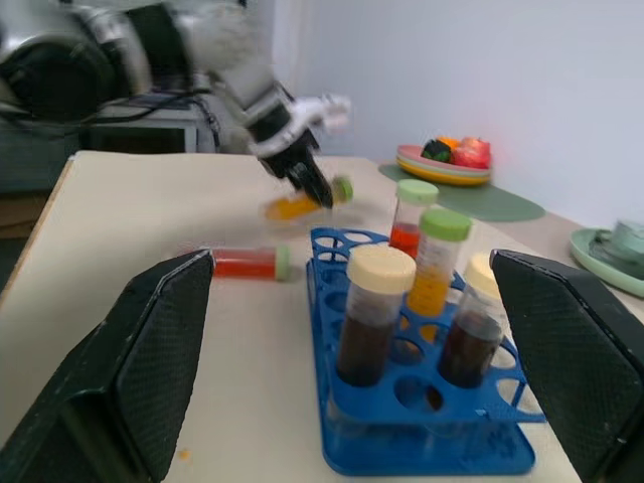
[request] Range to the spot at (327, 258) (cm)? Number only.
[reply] 42.3
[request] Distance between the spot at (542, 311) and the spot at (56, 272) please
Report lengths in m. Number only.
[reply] 0.407
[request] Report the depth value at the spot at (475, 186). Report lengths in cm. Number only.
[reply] 79.7
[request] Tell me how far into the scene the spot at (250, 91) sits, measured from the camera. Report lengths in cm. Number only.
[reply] 37.2
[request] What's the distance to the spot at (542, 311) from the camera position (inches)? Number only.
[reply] 3.1
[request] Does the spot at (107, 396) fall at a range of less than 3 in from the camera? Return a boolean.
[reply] True
